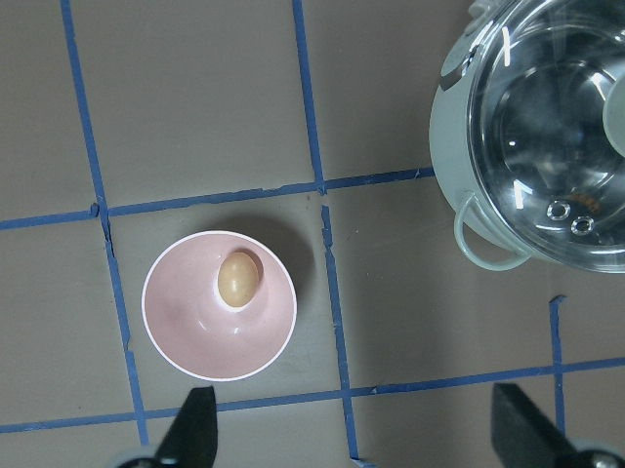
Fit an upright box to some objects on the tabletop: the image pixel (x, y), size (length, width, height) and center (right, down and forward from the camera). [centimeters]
1. pink bowl: [186, 318], [14.8, 14.0, 6.0], [-9.3, 7.1, 47.1] cm

